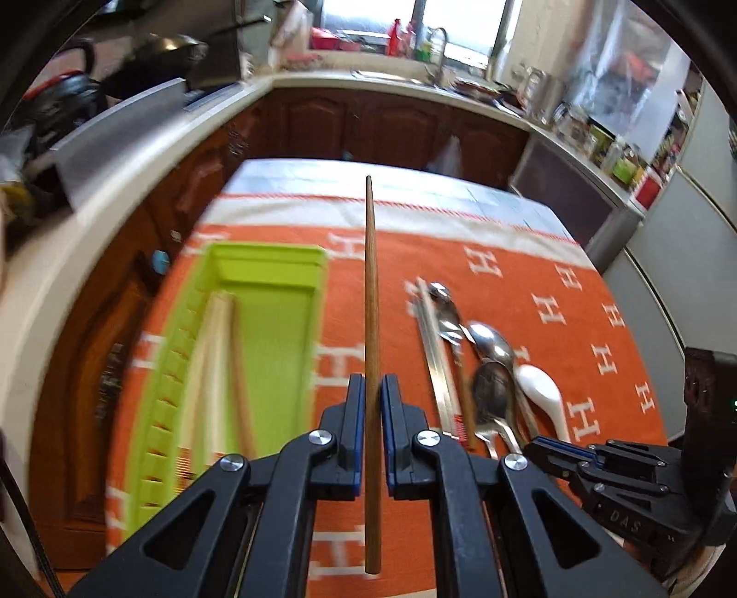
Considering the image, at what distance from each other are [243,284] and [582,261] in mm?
557

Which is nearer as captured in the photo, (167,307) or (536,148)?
(167,307)

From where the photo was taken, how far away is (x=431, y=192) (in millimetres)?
446

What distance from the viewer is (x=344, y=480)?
2.62 inches

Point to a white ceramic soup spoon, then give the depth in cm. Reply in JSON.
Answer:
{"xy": [544, 391], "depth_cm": 22.3}

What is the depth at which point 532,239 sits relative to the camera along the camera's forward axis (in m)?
0.410

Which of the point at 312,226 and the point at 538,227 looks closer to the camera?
the point at 312,226

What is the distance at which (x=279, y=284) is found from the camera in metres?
0.271

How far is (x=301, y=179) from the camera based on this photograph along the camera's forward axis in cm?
41.6

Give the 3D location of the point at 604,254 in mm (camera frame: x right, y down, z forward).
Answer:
(751, -186, 646)

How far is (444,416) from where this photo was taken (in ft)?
0.701

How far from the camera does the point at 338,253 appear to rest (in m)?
0.313

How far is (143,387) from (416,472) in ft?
0.791

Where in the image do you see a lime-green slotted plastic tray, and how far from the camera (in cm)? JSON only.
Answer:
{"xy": [272, 262], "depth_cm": 25.3}

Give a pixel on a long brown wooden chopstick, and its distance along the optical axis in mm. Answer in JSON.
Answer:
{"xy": [371, 285], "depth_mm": 153}

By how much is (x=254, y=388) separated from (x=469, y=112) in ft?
3.969

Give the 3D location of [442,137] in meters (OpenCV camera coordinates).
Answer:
(0.311, -0.723, 0.975)

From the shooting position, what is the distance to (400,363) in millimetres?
243

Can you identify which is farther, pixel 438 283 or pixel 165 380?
pixel 438 283

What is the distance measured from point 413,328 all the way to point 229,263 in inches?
7.47
